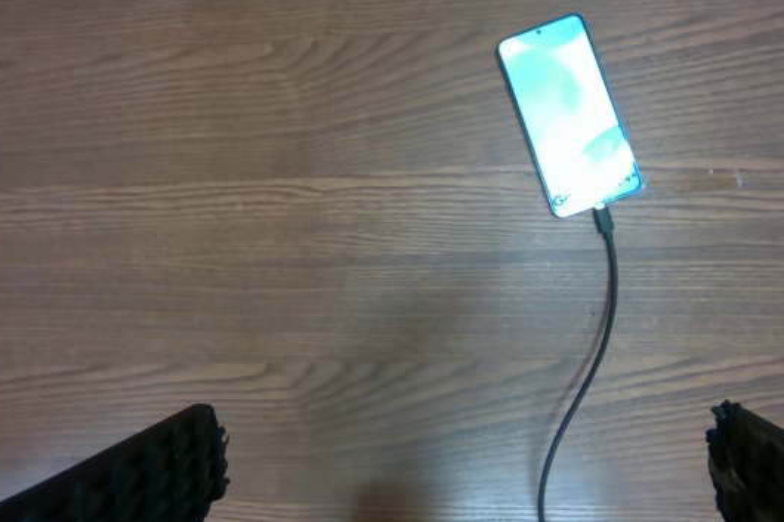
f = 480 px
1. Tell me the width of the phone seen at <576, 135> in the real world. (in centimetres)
7.4 centimetres
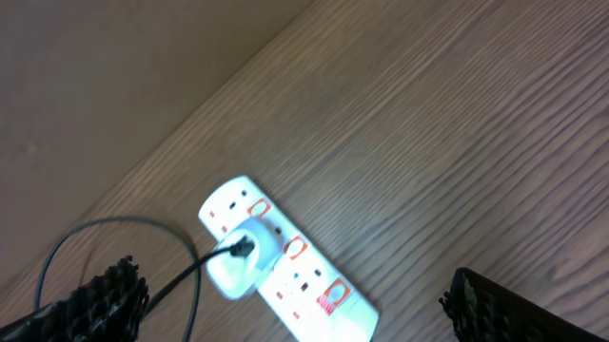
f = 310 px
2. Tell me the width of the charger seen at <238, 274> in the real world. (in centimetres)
5.1 centimetres
